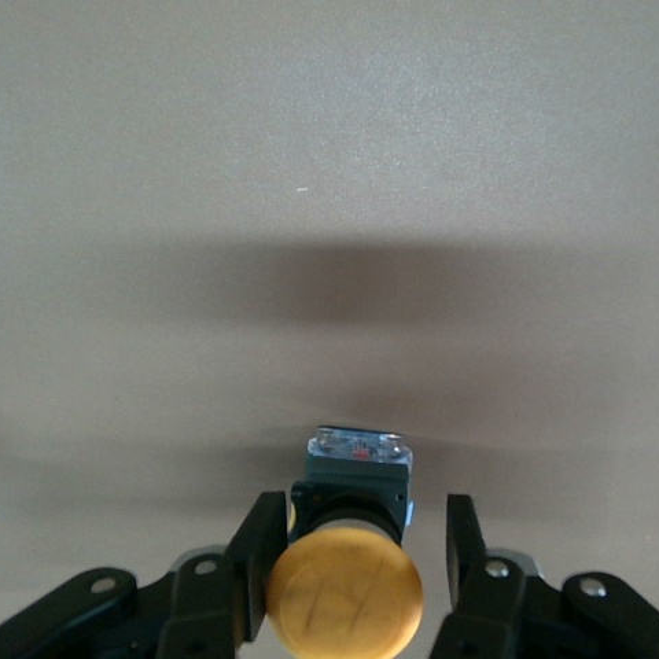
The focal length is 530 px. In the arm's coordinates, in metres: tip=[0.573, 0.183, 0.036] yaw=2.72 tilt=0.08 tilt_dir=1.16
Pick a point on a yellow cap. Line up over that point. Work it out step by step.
Yellow cap: at (343, 589)
Going straight down, the gripper lands at: (369, 525)
Error right in the picture ≈ -0.004 m
Error up in the picture ≈ 0.004 m
Picture right, in the arm's axes = (cos(yaw), sin(yaw)) = (cos(2.72), sin(2.72)) = (-0.912, 0.409)
Picture up, in the arm's axes = (-sin(yaw), cos(yaw)) = (-0.409, -0.912)
Move = error right · picture right + error up · picture up = -0.004 · (-0.912, 0.409) + 0.004 · (-0.409, -0.912) = (0.002, -0.005) m
Target = tip + move = (0.573, 0.183) + (0.002, -0.005) = (0.575, 0.178) m
Distance to move = √(0.002² + (-0.005)²) = 0.005 m
Lined up already (within 0.02 m)? 0.005 < 0.02, so yes
